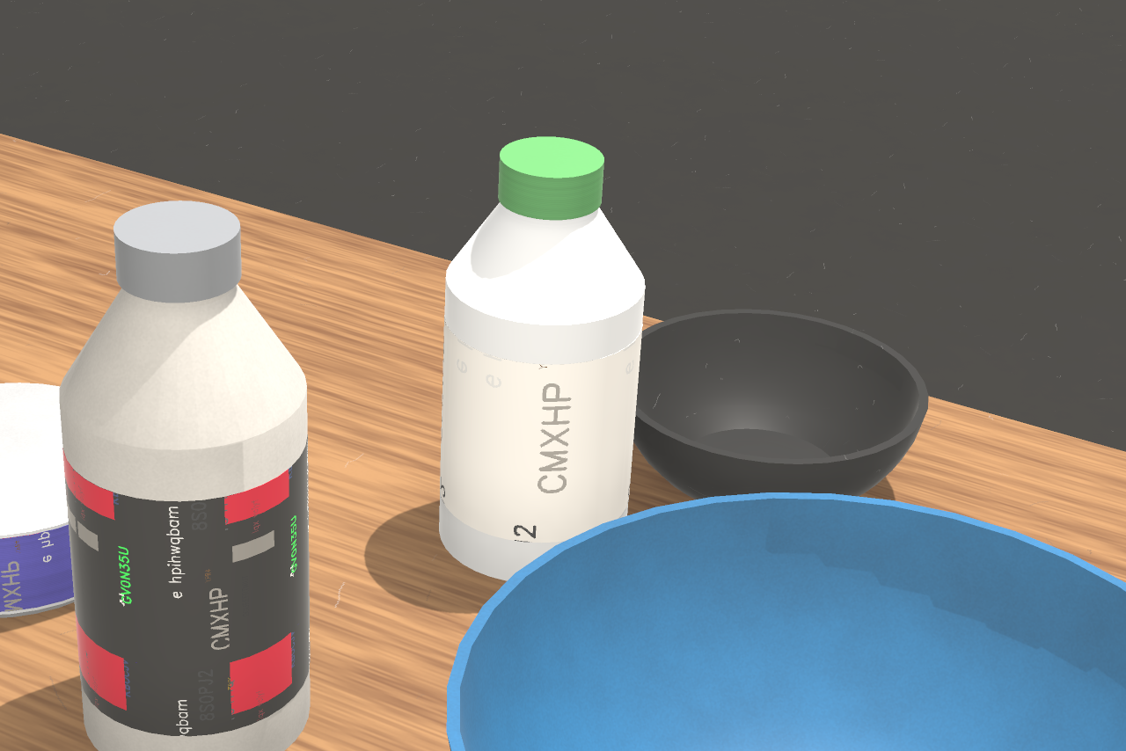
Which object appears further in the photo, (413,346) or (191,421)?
(413,346)

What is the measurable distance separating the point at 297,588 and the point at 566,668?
0.239 ft

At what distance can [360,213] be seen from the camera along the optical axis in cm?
237.1

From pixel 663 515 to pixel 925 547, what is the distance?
0.233ft

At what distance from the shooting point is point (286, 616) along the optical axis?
535 mm

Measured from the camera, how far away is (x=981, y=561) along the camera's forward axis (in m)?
0.55

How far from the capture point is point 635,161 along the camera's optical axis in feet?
8.35

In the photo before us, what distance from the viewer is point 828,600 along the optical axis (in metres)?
0.56

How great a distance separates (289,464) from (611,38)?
246.6 cm

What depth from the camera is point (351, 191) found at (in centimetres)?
242.3

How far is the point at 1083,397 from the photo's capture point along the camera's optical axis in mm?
2076

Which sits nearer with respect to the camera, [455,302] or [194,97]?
[455,302]

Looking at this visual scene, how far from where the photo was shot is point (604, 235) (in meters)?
0.60

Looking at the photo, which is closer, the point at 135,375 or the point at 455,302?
the point at 135,375

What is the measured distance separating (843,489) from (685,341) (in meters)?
0.09

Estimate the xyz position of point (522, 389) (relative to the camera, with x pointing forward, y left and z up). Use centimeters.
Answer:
(59.7, 1.2, -0.4)

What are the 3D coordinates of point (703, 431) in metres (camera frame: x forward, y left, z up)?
(0.704, -0.048, -0.019)

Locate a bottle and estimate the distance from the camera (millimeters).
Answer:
(187,500), 500 millimeters
